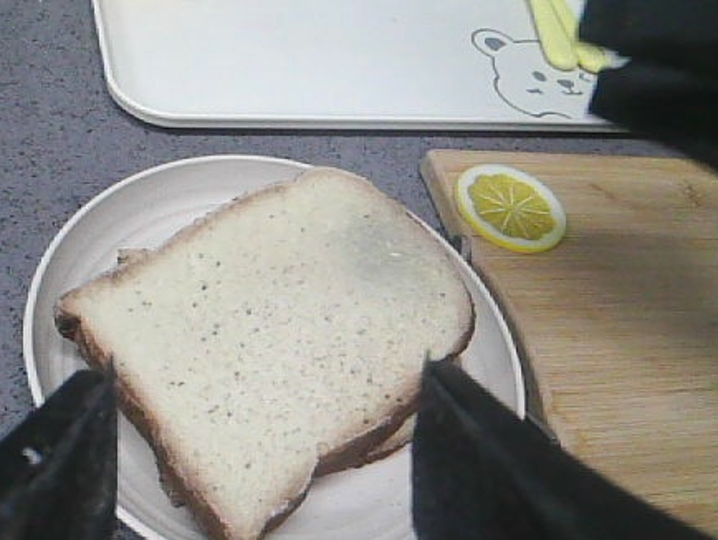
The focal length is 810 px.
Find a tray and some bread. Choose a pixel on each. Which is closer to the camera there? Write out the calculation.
Tray: at (348, 12), depth ≈ 54.8 cm
Bread: at (267, 340), depth ≈ 29.3 cm
Comparison: 29.3 < 54.8
Closer: bread
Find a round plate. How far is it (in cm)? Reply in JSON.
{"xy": [348, 537], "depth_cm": 29.5}
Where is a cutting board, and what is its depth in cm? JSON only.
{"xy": [652, 318], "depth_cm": 39.7}
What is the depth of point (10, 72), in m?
0.43
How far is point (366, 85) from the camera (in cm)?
49.6
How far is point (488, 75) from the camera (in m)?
0.53
